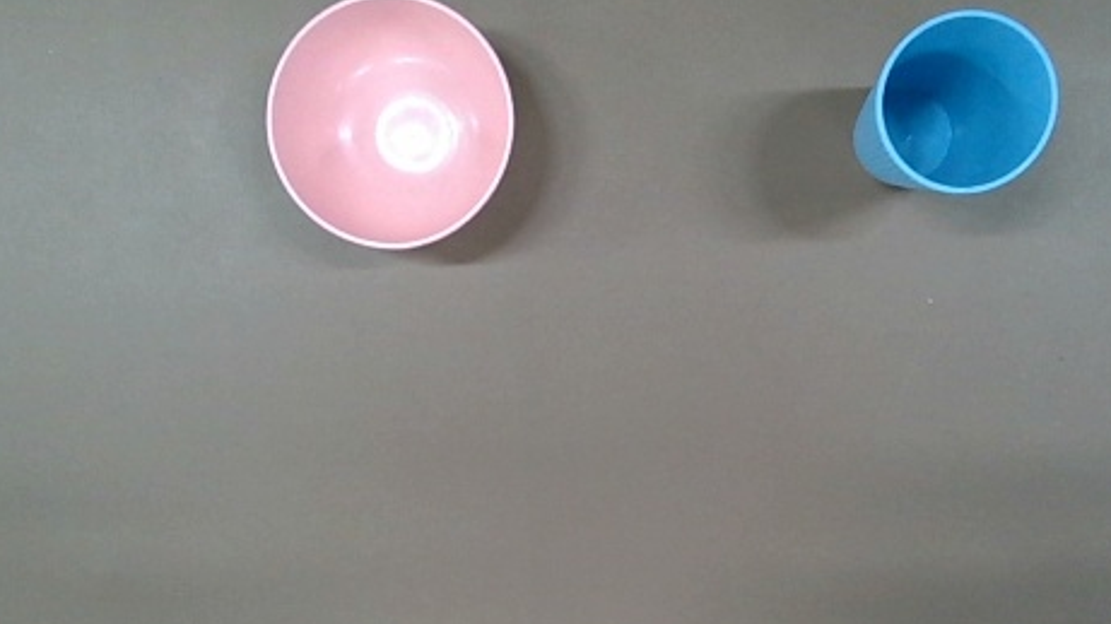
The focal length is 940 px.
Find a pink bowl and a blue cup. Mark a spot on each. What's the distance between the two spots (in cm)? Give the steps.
Pink bowl: at (391, 97), depth ≈ 53.7 cm
Blue cup: at (960, 114), depth ≈ 51.2 cm
Offset in the image plane ≈ 31.9 cm
Depth offset = 53.7 - 51.2 = 2.5 cm
Total distance = sqrt(offset in the image plane^2 + depth offset^2) = sqrt(31.9^2 + 2.5^2) = 32.0 cm
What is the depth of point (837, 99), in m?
0.531
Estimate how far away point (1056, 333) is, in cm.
53.8
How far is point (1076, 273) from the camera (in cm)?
53.3
